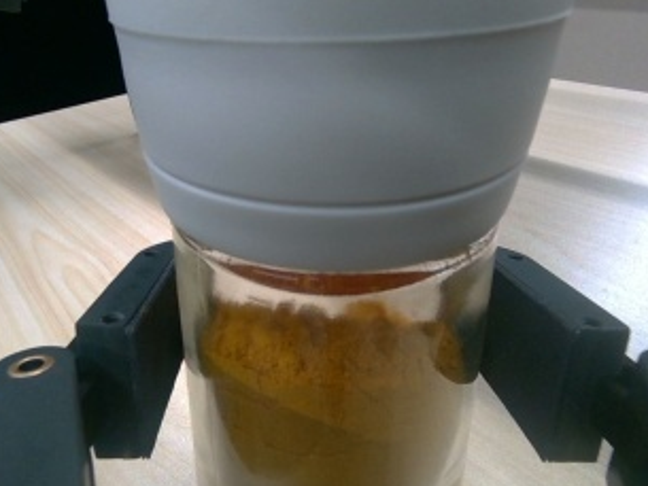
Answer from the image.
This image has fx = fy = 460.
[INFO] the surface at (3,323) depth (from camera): 0.8ft
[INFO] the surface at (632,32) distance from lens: 4.4ft
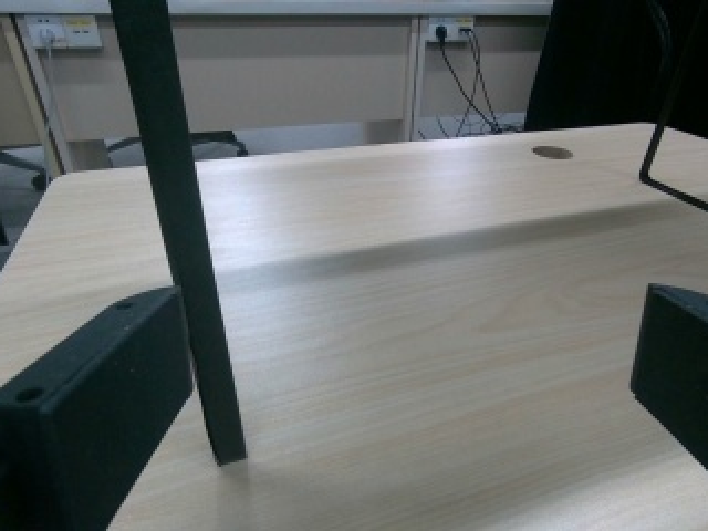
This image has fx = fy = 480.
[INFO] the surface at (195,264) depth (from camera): 0.4ft
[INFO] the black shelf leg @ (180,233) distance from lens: 0.4ft
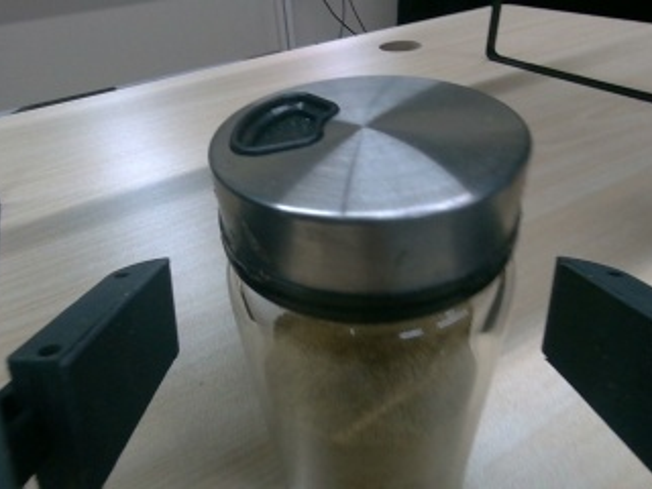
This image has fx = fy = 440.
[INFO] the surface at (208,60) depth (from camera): 4.9ft
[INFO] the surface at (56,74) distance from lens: 4.4ft
